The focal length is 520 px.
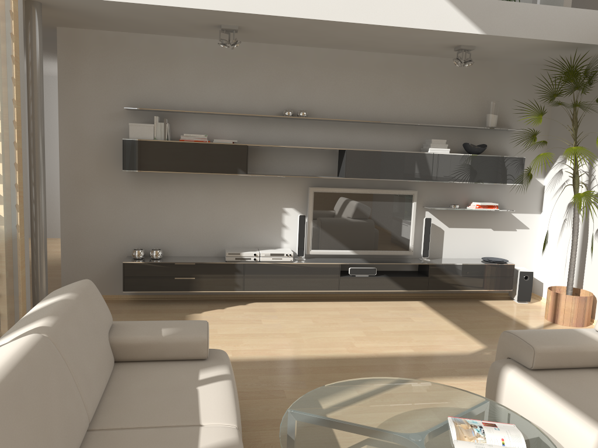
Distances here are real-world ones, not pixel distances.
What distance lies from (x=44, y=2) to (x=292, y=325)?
3430 mm

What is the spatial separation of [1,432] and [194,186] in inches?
160

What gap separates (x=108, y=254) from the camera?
5347 millimetres

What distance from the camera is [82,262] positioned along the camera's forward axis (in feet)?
17.4

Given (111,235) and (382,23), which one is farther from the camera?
(111,235)

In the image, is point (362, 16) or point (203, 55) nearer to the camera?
point (362, 16)

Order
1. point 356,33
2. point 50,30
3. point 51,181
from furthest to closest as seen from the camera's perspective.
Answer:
1. point 51,181
2. point 50,30
3. point 356,33

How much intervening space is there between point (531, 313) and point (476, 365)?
186 centimetres

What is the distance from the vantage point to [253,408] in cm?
321

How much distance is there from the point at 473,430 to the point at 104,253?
4.18 metres

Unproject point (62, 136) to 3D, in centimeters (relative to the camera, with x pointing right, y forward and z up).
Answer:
(-234, 512, 87)

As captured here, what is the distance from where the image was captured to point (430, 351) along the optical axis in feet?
14.1

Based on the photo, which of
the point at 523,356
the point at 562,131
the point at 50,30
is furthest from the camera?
the point at 562,131

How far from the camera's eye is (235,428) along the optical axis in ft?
7.22

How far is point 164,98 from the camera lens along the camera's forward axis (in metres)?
5.23

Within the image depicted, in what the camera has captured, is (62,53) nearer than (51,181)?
Yes

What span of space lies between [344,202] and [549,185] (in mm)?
2448

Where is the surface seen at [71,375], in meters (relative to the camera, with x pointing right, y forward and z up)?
(-0.90, 2.06, -0.60)

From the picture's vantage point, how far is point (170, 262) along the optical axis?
17.0 feet

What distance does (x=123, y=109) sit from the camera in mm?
5181

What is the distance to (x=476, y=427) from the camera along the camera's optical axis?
2296 mm

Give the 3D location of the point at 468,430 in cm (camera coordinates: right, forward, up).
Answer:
(74, 226, -90)

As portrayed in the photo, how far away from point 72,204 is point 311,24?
2936mm
